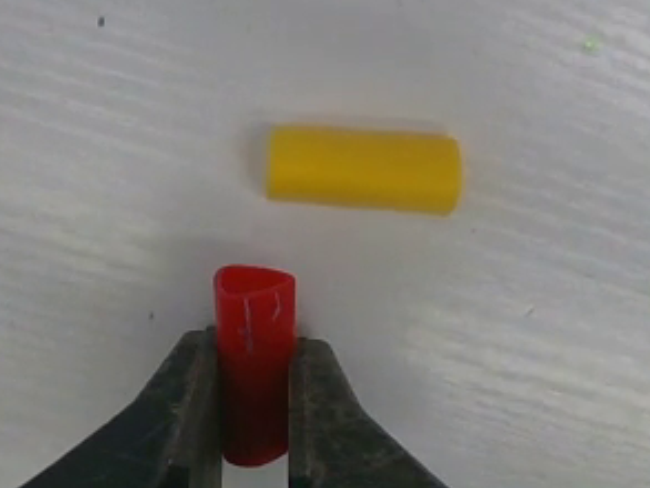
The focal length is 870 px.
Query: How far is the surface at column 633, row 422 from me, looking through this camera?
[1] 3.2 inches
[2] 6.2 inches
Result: 2
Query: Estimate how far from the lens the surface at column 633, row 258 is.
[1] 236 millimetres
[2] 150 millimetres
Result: 2
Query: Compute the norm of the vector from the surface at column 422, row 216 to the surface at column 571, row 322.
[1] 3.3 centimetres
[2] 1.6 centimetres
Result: 1
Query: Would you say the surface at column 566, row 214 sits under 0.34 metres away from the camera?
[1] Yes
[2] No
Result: 1
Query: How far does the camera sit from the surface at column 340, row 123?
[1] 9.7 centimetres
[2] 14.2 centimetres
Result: 2
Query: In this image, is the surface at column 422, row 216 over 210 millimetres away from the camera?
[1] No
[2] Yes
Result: 1
